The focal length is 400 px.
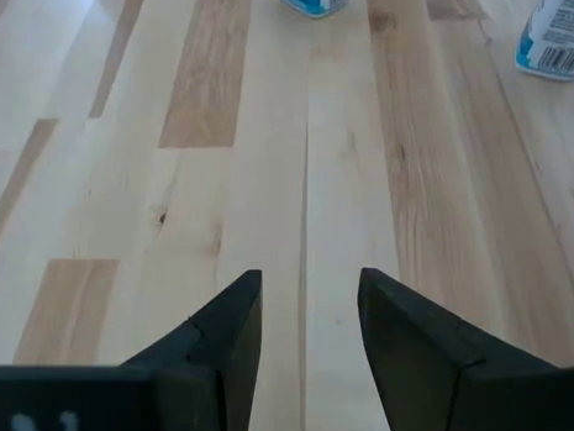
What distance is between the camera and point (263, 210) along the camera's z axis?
0.699ft

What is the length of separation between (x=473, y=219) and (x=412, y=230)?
0.031 m

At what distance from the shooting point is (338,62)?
272 mm

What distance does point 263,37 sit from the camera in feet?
0.951

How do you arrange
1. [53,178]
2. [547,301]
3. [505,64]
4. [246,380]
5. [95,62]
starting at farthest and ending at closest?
[95,62] > [505,64] > [53,178] > [547,301] > [246,380]

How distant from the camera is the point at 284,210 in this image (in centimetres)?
21.3

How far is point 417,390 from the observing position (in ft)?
0.237

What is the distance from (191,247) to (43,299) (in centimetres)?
7.6

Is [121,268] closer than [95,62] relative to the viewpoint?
Yes

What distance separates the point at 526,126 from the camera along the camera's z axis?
235 millimetres

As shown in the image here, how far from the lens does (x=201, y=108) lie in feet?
0.839

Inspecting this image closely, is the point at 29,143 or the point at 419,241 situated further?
the point at 29,143

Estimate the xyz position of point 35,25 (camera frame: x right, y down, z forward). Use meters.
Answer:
(-0.204, -0.154, 0.315)

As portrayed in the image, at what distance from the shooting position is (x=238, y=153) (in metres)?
0.235

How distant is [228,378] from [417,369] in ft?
0.112

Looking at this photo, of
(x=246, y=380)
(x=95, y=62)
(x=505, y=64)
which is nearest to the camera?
(x=246, y=380)

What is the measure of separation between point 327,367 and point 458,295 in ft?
0.224

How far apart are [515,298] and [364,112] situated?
13.0cm

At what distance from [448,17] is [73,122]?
0.885 feet

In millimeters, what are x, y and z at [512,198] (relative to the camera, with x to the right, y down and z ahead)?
(117, -9, 210)

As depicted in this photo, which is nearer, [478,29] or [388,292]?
[388,292]

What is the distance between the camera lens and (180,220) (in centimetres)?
21.2

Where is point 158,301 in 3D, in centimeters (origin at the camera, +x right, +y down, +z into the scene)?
(-6.1, 4.1, 18.9)
